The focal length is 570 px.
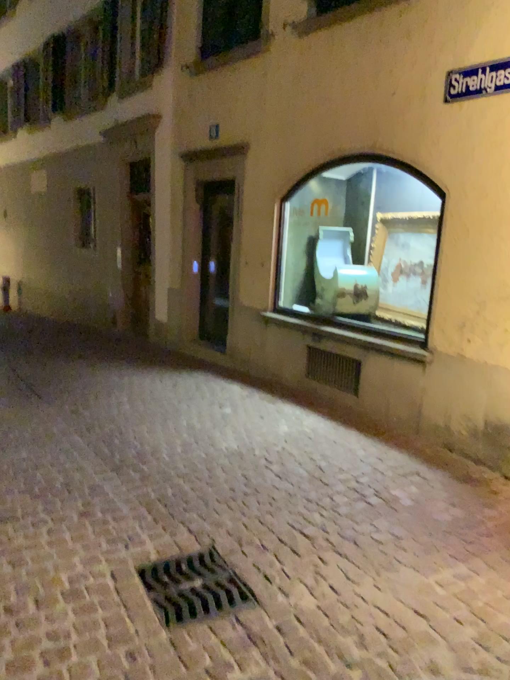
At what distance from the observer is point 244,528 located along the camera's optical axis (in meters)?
2.92

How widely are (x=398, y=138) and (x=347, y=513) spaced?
2746 millimetres

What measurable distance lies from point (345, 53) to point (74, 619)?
14.5ft

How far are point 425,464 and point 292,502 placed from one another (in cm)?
113

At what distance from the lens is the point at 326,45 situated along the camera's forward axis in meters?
4.75

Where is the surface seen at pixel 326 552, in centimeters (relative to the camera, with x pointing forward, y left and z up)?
(269, -35, -104)

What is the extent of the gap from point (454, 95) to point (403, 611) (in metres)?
3.22

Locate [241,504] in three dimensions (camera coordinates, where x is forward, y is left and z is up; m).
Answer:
(3.17, 0.07, -0.96)

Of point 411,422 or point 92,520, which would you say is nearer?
point 92,520

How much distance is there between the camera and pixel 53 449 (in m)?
3.95

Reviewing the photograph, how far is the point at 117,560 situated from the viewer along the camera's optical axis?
2.58 metres

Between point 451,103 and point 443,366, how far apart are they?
1804mm

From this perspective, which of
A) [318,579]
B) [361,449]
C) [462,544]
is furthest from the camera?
[361,449]

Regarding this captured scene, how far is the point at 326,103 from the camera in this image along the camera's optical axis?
4777 millimetres

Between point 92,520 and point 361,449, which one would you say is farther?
point 361,449

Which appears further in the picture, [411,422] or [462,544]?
[411,422]

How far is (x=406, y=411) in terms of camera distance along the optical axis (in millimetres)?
4305

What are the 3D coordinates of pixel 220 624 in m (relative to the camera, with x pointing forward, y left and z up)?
(2.17, 0.13, -1.12)

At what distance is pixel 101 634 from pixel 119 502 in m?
1.12

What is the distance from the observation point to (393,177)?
195 inches

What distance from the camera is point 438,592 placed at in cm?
236

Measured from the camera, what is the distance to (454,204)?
3.87 m

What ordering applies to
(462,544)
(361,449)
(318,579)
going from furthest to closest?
(361,449) > (462,544) > (318,579)
